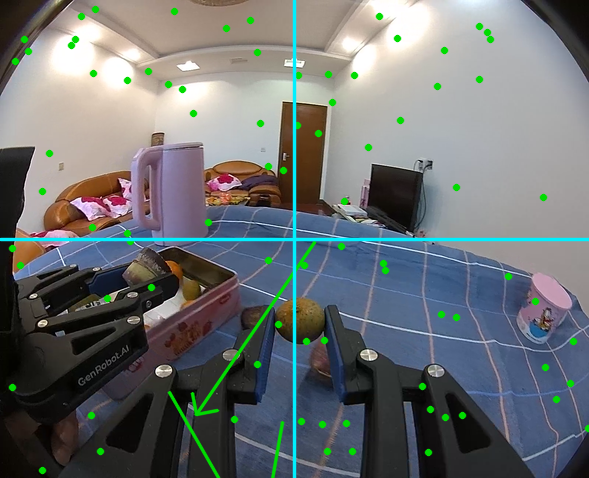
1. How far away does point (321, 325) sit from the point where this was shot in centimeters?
10.8 centimeters.
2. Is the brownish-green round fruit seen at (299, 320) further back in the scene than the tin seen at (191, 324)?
No.
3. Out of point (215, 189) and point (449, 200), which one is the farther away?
Point (215, 189).
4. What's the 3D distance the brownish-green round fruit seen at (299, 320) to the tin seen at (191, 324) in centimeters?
14.4 centimeters.
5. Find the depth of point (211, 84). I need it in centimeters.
326.4 centimeters.
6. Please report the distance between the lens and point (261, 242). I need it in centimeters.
44.6 centimeters.
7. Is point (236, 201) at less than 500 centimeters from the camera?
Yes.
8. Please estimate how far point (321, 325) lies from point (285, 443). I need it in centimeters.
10.7 centimeters.
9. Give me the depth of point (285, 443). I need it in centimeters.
12.2 centimeters.
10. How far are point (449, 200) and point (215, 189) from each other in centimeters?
309.7 centimeters.
